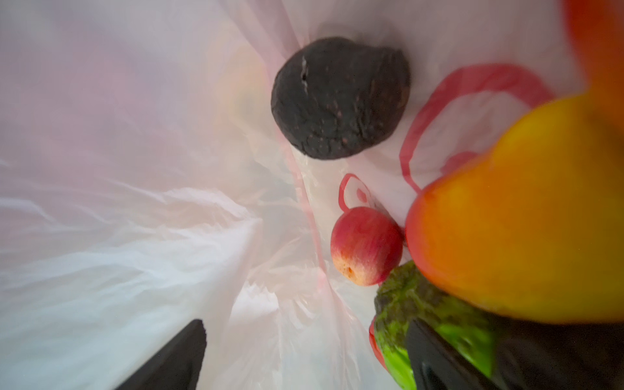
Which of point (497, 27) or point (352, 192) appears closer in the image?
point (497, 27)

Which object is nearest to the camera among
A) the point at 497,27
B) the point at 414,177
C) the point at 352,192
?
the point at 497,27

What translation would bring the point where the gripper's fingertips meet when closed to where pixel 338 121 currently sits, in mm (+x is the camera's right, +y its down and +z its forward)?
(15, -86, 2)

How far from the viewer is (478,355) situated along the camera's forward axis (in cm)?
8.6

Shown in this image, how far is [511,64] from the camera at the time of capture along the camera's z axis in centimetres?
6.8

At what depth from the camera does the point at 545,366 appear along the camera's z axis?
6.6 centimetres

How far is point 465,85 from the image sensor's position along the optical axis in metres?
0.083

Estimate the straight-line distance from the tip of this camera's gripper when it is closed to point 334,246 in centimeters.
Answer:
10.7

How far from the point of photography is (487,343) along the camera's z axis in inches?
3.35

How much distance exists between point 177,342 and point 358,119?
104 mm

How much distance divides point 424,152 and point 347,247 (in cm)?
9.3

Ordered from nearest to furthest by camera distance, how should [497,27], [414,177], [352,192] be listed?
1. [497,27]
2. [414,177]
3. [352,192]

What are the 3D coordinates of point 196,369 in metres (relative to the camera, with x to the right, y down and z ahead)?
(-0.042, 0.059, 0.085)

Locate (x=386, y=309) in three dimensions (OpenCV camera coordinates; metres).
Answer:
(0.047, 0.056, 0.126)

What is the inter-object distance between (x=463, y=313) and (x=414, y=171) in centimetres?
7.2

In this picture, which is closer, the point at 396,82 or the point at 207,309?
the point at 396,82

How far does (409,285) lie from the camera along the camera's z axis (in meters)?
0.120

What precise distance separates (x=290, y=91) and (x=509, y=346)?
12.9 cm

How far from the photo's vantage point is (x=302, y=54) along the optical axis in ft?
0.331

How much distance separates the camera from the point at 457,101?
0.089 meters

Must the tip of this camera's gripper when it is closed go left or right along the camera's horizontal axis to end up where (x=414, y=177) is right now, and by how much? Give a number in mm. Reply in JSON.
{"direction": "right", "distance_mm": 67}

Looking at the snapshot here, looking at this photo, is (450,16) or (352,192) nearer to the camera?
(450,16)

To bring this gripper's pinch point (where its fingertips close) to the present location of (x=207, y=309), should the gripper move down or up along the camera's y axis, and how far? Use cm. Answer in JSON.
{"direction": "down", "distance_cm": 5.6}

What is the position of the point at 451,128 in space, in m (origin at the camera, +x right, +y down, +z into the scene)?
(0.064, -0.032, 0.096)

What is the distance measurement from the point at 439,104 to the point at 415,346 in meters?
0.094

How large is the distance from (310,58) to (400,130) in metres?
0.062

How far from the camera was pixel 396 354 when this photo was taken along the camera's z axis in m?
0.111
